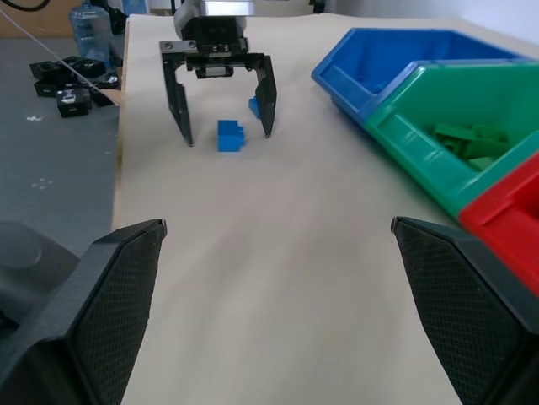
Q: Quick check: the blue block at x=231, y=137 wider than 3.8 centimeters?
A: No
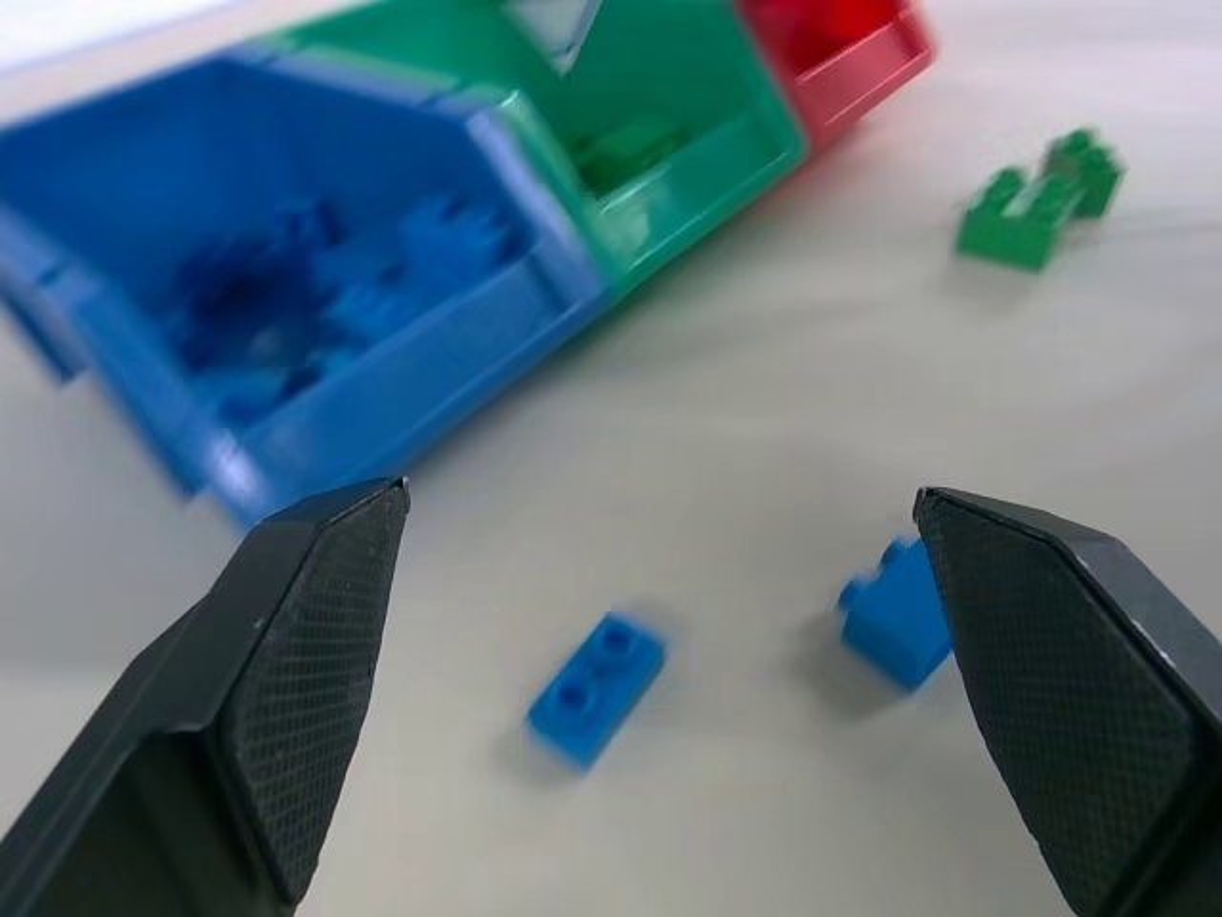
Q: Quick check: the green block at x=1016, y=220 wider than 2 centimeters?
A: Yes
